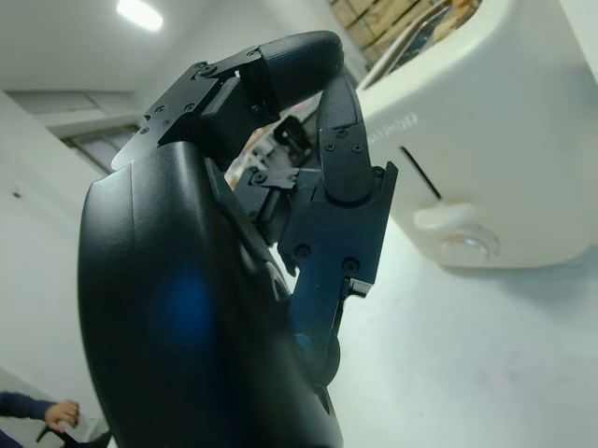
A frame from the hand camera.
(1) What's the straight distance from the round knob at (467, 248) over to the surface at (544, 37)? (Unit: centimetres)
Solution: Approximately 12.8 centimetres.
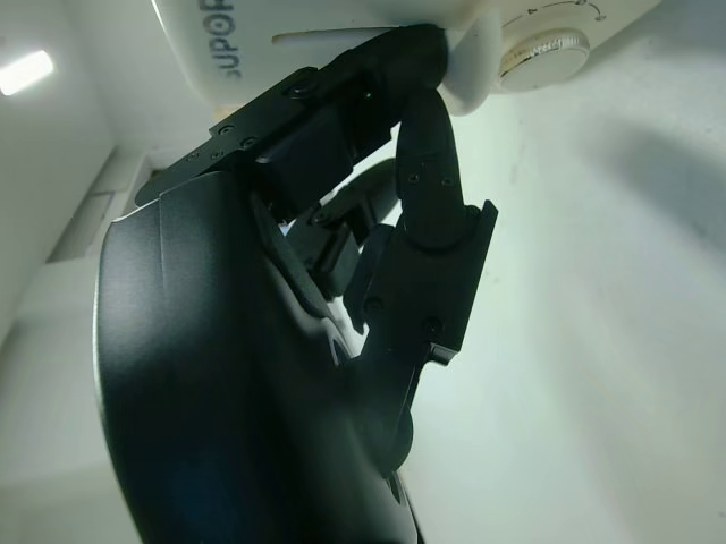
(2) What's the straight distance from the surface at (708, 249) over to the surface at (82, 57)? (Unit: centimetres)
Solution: Approximately 325.3 centimetres.
